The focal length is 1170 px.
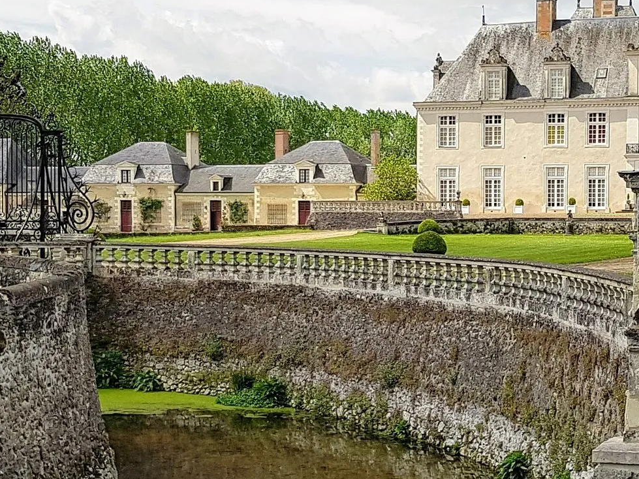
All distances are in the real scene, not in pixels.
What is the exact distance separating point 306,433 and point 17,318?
761cm

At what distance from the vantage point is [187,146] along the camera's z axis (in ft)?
188

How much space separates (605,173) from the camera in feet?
151

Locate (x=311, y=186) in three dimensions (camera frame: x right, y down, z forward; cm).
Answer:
(-33, -241, 5351)

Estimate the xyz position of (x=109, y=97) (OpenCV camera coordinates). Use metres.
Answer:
(-10.47, -7.09, 60.30)

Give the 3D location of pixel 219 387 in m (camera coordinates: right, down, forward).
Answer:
(-2.12, 3.16, 25.11)

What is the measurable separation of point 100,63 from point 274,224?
16718mm

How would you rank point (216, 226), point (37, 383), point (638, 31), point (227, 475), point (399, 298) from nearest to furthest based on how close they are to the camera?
1. point (37, 383)
2. point (227, 475)
3. point (399, 298)
4. point (638, 31)
5. point (216, 226)

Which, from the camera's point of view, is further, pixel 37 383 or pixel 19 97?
pixel 19 97

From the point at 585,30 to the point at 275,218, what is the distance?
53.2ft

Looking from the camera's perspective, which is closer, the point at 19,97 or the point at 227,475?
the point at 227,475

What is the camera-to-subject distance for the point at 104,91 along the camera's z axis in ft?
198

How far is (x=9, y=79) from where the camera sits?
24.8 meters

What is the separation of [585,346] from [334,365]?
27.0 feet

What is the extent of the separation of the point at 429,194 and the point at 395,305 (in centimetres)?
2622

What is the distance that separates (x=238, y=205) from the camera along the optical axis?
54.3m

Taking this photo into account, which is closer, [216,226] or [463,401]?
[463,401]

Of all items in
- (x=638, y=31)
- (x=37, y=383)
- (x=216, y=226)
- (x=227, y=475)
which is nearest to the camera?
(x=37, y=383)

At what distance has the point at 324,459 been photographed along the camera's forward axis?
1950 centimetres

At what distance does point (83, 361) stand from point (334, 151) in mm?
37301

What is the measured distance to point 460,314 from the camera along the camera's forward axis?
67.5ft

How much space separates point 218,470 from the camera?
18.6 meters

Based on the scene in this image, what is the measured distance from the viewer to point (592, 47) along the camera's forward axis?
47.1 meters
